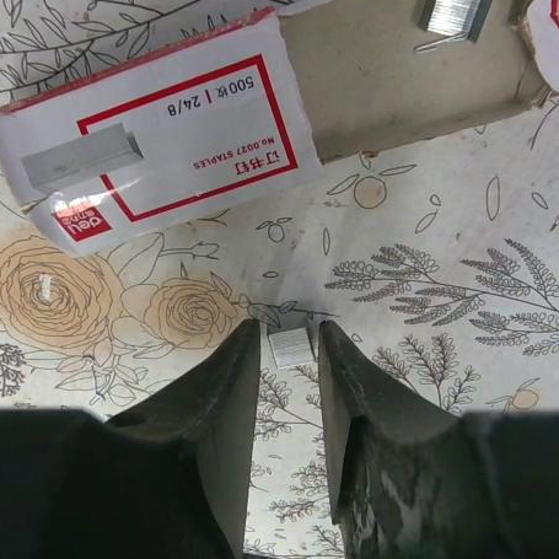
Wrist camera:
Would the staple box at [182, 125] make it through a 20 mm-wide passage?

No

